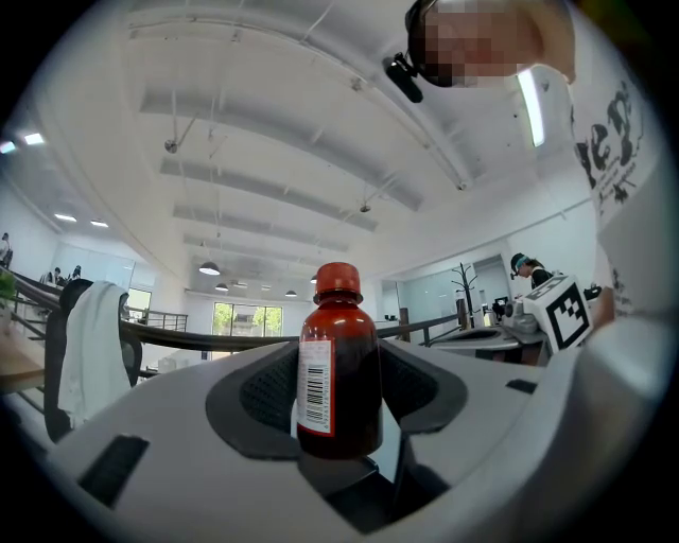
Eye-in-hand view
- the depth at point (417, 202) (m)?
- Close to 3.663 m.
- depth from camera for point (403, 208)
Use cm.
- Approximately 377.4 cm.
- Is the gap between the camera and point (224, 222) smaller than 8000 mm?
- yes
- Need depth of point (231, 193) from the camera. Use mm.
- 3134 mm or so.
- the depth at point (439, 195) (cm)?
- Point (439, 195) sits about 334.9 cm away.
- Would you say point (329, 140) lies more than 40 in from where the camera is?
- yes
